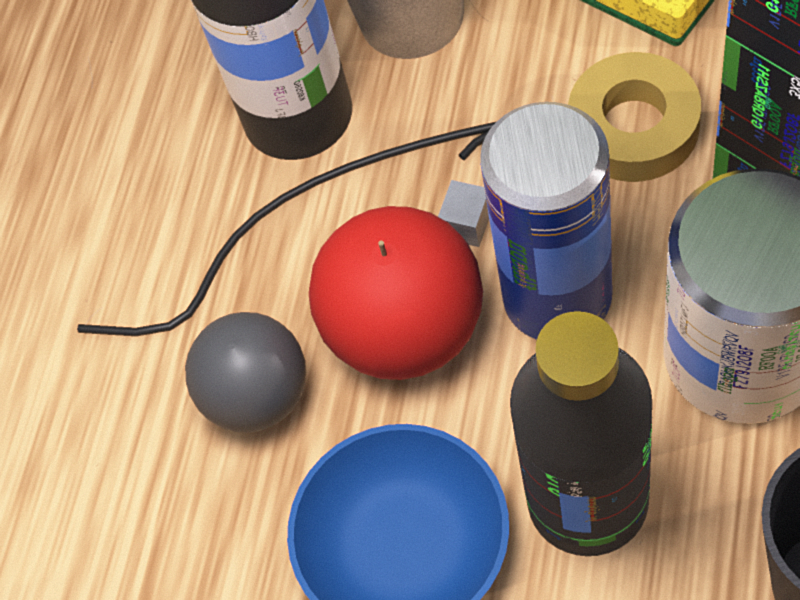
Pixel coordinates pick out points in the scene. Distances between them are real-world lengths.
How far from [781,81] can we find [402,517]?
25.6 centimetres

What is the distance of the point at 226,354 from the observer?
686mm

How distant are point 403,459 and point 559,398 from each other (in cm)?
15.4

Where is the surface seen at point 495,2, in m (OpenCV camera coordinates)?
(0.052, -0.162, 0.827)

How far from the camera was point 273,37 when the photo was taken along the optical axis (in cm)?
70.6

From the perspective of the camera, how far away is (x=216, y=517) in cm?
71.2

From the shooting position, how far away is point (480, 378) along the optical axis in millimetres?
726

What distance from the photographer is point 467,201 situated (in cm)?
74.8

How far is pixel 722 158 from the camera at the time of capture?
0.715 metres

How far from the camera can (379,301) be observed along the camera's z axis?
672 millimetres

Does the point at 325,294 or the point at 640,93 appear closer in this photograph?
the point at 325,294

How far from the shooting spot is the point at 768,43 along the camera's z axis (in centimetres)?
61.7

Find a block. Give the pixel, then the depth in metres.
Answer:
[466,211], 0.746 metres

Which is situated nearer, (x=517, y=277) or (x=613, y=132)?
(x=517, y=277)

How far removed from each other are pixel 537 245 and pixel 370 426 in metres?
0.138

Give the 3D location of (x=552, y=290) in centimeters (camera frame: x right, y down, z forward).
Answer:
(6.8, -0.4, 67.6)

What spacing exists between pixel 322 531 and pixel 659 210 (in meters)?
0.232

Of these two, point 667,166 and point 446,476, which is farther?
point 667,166
